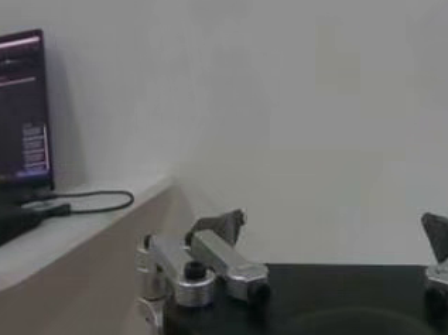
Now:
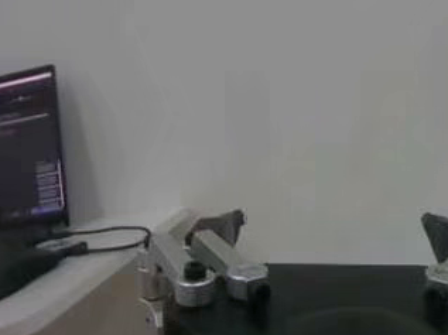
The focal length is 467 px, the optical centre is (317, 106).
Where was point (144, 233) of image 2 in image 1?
[128, 198]
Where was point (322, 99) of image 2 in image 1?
[309, 73]
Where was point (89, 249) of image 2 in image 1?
[72, 210]
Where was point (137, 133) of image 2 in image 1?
[124, 101]
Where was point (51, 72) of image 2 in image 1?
[39, 37]
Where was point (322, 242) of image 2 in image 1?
[304, 214]
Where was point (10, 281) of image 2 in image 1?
out of view
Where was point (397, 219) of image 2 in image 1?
[378, 194]
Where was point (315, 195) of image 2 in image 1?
[299, 168]
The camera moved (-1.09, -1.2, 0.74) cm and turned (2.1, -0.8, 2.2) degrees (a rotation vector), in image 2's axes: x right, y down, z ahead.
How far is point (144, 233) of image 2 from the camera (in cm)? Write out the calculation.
Same point in image 1: (128, 198)
Lens distortion: small
Corrected for the turn = (128, 198) rotated by (-2.1, 0.8, -2.2) degrees = (138, 222)
Parallax in y = 222 - 233 = -11 px
Pixels from centre = 222 - 106 = 116 px
Depth = (focal length * move down - pixels from centre * move ahead) / parallax = (467 * (-1.2) - 116 * 0.74) / (-11) = (-560.4 - 85.84) / (-11) = -646.24 / (-11) = 58.7 cm
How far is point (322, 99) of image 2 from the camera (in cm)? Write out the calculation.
Same point in image 1: (309, 73)
Lens distortion: small
Corrected for the turn = (309, 73) rotated by (-2.1, 0.8, -2.2) degrees = (315, 90)
Parallax in y = 90 - 99 = -9 px, too small to triangulate
Depth by eye ≈ 67.8 cm
